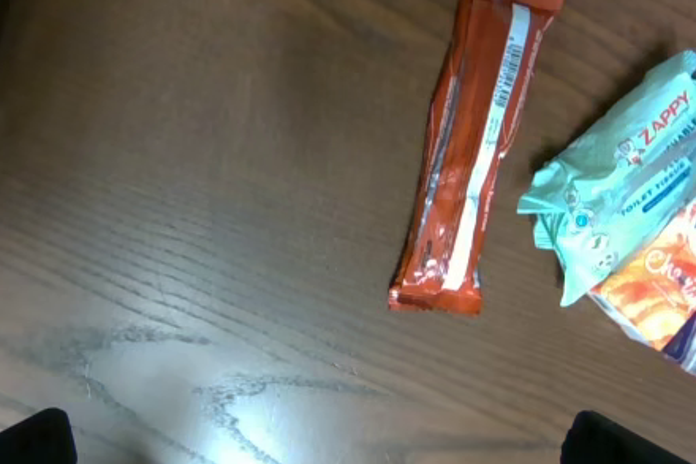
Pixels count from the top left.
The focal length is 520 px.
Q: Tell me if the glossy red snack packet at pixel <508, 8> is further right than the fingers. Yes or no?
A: yes
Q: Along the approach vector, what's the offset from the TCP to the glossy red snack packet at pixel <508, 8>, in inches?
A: Close to 8.3 inches.
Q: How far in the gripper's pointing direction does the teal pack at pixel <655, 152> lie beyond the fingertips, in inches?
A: The teal pack at pixel <655, 152>: 7.1 inches.
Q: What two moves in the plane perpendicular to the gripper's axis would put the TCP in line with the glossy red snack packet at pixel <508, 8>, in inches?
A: You'd move 3.8 inches right and 2.8 inches up.
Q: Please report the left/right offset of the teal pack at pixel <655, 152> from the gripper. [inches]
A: Looks like 6.6 inches right.
